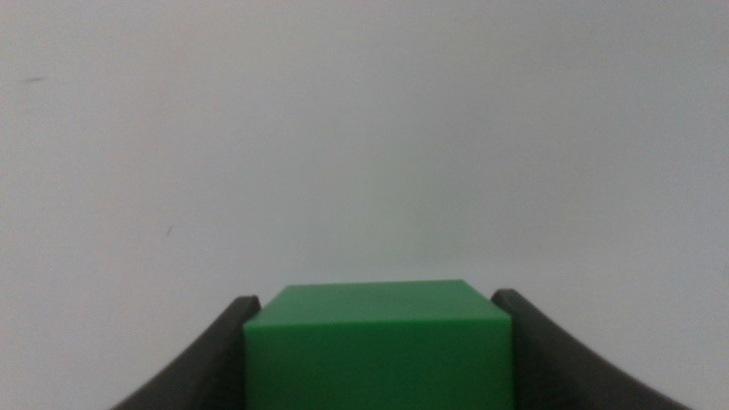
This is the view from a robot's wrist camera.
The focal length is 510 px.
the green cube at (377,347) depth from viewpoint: 3.9 inches
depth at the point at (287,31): 7.5 inches
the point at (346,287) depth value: 6.8 inches
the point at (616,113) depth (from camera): 7.4 inches
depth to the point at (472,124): 7.5 inches
